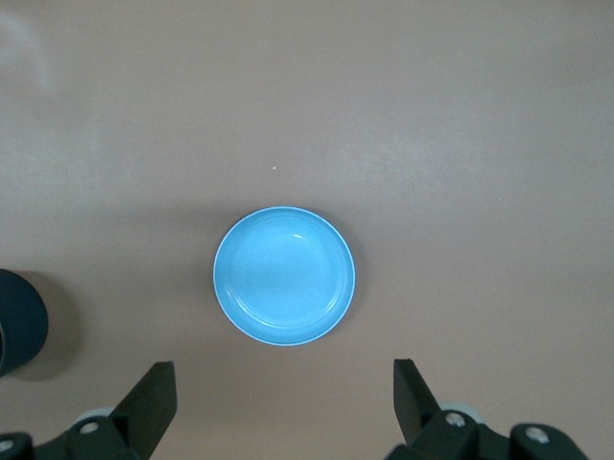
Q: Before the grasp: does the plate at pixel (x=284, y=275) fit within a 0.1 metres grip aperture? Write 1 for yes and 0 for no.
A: 0
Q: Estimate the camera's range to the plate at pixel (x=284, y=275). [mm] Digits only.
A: 532
